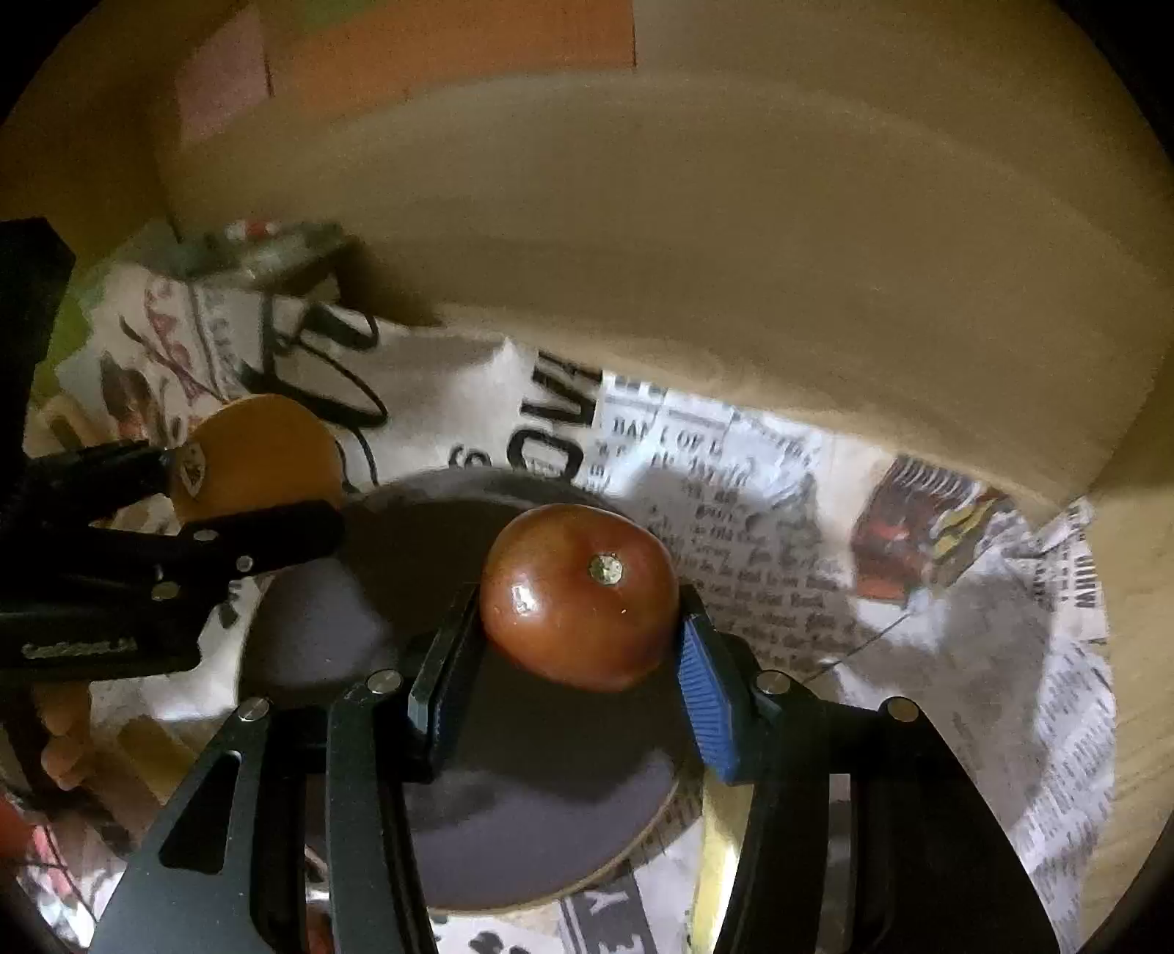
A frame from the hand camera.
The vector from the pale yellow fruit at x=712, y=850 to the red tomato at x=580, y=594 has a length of 11.5 cm.
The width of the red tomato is 4.7 cm.
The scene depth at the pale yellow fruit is 11.4 cm.
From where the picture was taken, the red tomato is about 9.4 cm away.
